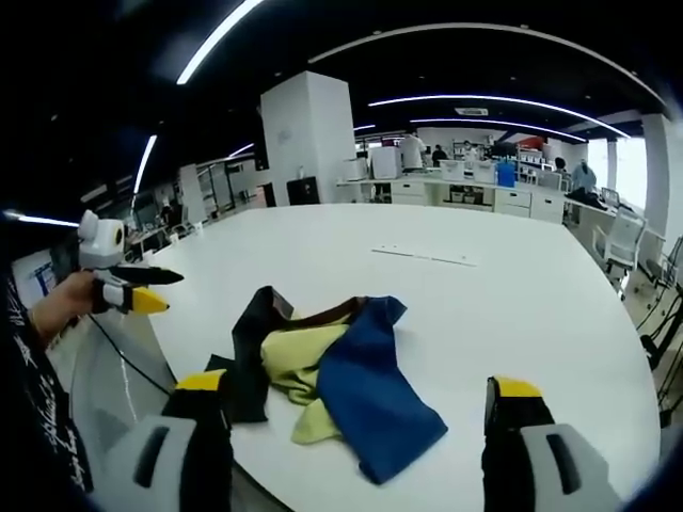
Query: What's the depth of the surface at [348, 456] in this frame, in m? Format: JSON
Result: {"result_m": 0.176}
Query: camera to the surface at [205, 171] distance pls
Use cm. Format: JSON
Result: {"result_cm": 511.7}
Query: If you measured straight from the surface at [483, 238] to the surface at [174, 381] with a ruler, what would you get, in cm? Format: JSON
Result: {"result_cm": 87.4}
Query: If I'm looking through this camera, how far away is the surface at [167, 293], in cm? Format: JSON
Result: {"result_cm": 55.2}
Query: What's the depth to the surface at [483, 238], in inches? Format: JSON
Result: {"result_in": 25.1}
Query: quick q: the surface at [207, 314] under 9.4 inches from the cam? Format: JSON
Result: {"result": false}
